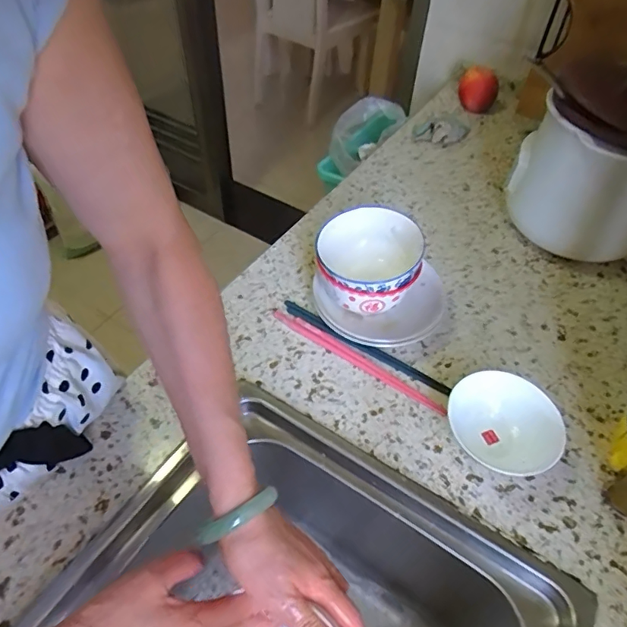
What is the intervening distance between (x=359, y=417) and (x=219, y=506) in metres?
0.223

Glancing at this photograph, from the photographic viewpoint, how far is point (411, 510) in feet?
1.581

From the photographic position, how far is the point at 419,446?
0.523 metres

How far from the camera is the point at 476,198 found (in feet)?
2.650

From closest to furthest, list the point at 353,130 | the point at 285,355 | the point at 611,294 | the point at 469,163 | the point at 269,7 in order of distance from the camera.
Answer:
1. the point at 285,355
2. the point at 611,294
3. the point at 469,163
4. the point at 353,130
5. the point at 269,7

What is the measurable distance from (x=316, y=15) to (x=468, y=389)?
6.551 feet

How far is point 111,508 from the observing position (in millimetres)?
467

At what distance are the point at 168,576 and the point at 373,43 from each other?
98.87 inches

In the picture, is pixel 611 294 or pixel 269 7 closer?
pixel 611 294

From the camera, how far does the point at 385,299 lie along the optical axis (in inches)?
21.94

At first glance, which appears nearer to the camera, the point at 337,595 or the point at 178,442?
the point at 337,595

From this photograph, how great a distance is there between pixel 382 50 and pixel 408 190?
1.777m

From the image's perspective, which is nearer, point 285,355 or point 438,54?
point 285,355

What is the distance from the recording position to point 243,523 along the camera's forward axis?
13.81 inches

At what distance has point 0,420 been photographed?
317 millimetres

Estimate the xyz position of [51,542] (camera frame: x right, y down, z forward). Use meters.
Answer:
(-0.237, 0.208, 0.445)

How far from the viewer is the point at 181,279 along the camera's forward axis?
36.8 centimetres

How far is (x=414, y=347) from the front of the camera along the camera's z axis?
1.978ft

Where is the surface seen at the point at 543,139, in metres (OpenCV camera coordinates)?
(0.310, -0.234, 0.658)

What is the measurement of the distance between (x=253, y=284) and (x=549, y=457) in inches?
15.81

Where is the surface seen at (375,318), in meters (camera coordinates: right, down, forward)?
(0.079, 0.006, 0.624)

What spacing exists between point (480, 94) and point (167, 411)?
0.854 metres

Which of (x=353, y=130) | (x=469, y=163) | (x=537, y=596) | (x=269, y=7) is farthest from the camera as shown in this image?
(x=269, y=7)
